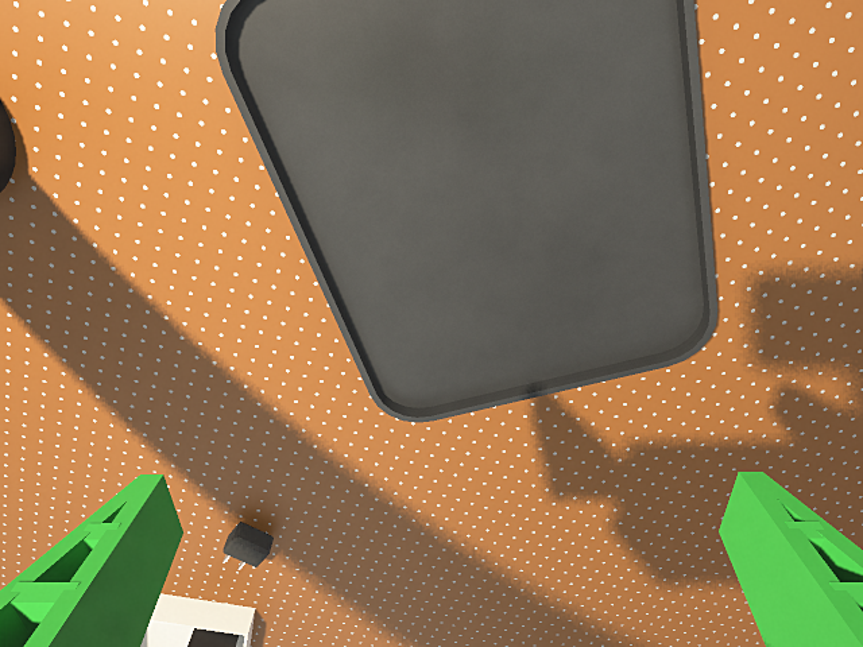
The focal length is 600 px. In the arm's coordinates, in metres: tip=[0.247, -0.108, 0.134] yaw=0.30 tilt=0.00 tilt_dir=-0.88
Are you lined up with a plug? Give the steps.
Plug: pixel (247, 545)
Going straight down, the gripper lands at: (444, 170)
Offset right in the picture: about -0.145 m
Offset up in the picture: about -0.266 m
Picture right, in the arm's axes = (cos(yaw), sin(yaw)) = (cos(0.30), sin(0.30)) = (0.955, 0.296)
Picture up, in the arm's axes = (-sin(yaw), cos(yaw)) = (-0.296, 0.955)
Move = offset right * picture right + offset up * picture up = -0.145 * (0.955, 0.296) + (-0.266) * (-0.296, 0.955) = (-0.060, -0.297) m
Target = tip + move = (0.247, -0.108) + (-0.060, -0.297) = (0.187, -0.405) m
Length of the move = sqrt((-0.060)^2 + (-0.297)^2) = 0.303 m
Lined up (within 0.02 m)? 0.303 >= 0.02, so no
